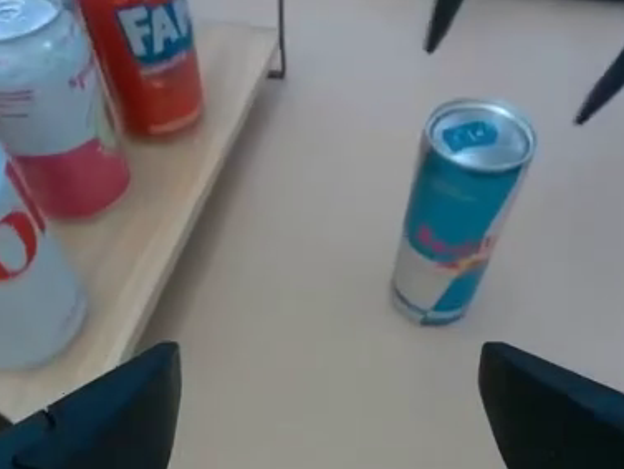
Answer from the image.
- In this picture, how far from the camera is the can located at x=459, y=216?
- Roughly 10.4 in.
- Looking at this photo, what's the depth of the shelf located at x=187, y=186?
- Roughly 14.3 in.
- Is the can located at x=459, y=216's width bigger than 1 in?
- Yes.
